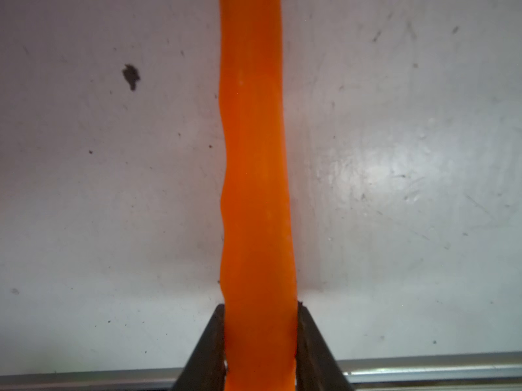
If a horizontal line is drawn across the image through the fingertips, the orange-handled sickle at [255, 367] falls below it.
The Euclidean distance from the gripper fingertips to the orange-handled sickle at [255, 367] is 19 mm.
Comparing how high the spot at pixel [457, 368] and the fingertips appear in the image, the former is lower.
